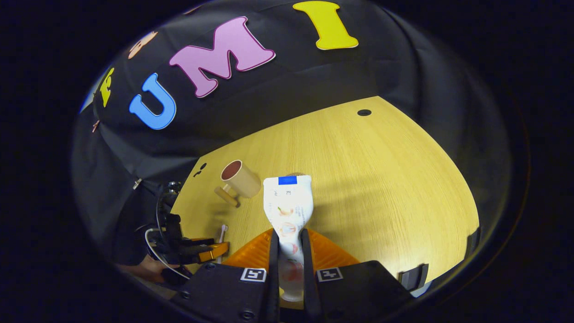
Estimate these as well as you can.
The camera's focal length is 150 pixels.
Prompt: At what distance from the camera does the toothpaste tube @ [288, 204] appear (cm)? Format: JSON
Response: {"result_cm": 12.0}

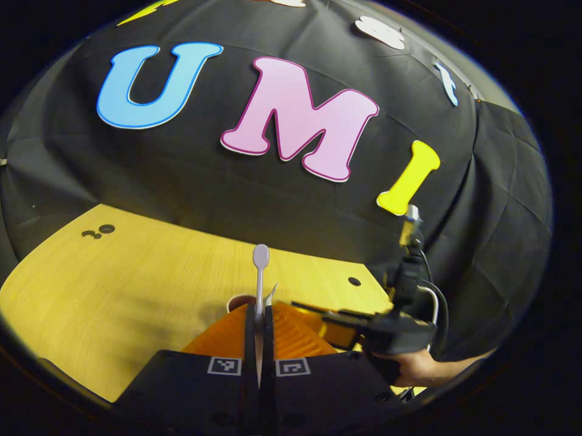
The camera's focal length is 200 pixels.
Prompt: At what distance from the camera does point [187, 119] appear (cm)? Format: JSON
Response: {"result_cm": 36.3}

